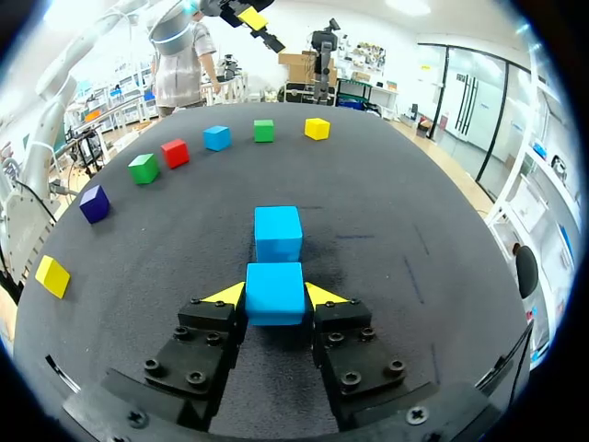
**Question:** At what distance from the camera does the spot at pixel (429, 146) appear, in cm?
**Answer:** 261.8 cm.

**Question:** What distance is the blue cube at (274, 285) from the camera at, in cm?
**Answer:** 9.4 cm.

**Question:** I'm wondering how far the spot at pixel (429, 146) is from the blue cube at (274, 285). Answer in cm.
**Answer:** 389.0 cm.

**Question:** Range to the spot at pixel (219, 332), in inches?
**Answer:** 2.4 in.

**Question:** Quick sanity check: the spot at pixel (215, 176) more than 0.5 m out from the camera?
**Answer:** No.

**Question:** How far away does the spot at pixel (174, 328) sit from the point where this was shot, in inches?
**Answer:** 3.8 in.

